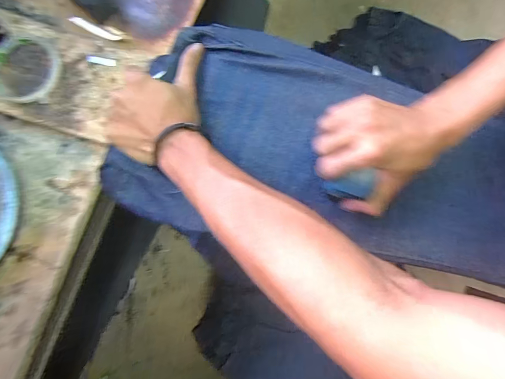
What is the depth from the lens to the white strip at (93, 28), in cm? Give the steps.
Edge pixels: (67, 20), (125, 39)
Physical span across the view ≈ 8.3 cm
Span in pixels = √((125 − 67)² + (39 − 20)²) = 61 px
Focal length ≈ 300 px
Depth = focal length × physical span ÷ span in pixels = 300 × 8.3 ÷ 61 = 40.8 cm
